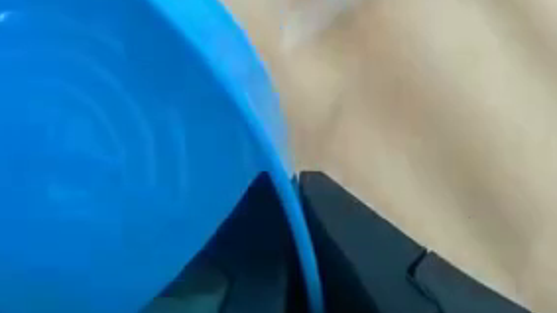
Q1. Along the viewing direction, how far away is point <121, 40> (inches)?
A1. Close to 4.9 inches.

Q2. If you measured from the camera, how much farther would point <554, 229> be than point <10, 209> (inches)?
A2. Point <554, 229> is 7.1 inches farther back.

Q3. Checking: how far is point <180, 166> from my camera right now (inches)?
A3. Looks like 5.2 inches.

